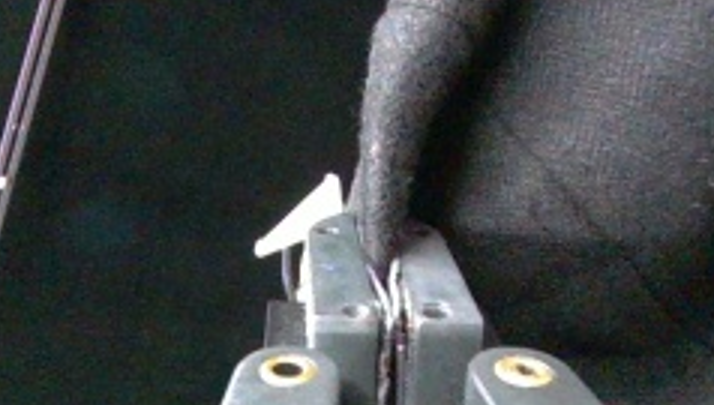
Q1. What's the straight distance from the spot at pixel (172, 355) over to the spot at pixel (106, 205)?
1) 21 centimetres 2) 36 centimetres
A1. 2

Q2. What's the straight distance from the spot at pixel (250, 277) over to the spot at pixel (79, 160)?
1) 93 centimetres 2) 20 centimetres 3) 9 centimetres 4) 43 centimetres
A2. 4

Q3. What's the straight distance from the spot at pixel (205, 397) over to the spot at pixel (172, 19)?
1) 167 centimetres 2) 116 centimetres 3) 81 centimetres 4) 56 centimetres
A3. 3

Q4. camera to the spot at pixel (172, 355) distance pls
1) 240 centimetres 2) 137 centimetres
A4. 2

